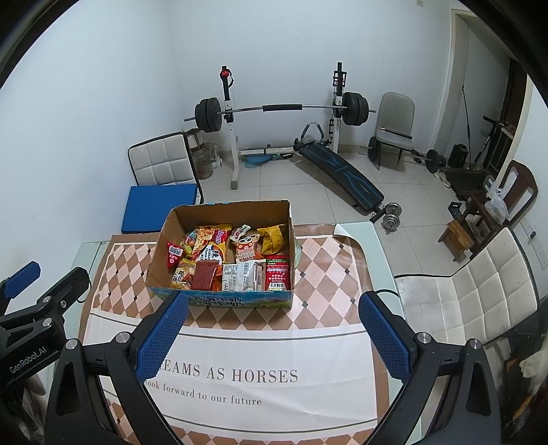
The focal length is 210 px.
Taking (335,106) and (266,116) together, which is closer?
(335,106)

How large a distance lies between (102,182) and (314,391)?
120.6 centimetres

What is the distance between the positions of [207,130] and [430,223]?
7.071 feet

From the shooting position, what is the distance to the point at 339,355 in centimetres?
39.5

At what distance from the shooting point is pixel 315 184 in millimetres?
1907

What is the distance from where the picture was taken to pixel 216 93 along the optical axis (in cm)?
165.2

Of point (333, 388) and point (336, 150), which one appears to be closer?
point (333, 388)

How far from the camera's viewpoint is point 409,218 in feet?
5.139

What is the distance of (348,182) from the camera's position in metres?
1.653

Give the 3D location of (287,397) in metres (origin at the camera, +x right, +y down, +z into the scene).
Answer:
(0.031, 0.348, 0.343)

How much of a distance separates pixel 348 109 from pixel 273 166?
97.8cm

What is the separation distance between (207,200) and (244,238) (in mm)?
1468

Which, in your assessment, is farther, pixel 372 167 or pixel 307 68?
pixel 372 167

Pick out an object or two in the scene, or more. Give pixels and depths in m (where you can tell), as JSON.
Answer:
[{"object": "checkered cloth", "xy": [328, 270], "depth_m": 0.537}, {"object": "white padded chair", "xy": [473, 297]}, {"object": "open cardboard box", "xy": [161, 253], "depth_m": 0.491}]

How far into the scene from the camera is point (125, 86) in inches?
31.29

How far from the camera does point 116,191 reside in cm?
91.5

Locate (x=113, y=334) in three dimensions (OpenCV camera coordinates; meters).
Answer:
(-0.450, 0.290, 0.414)

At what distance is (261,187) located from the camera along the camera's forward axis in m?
1.948
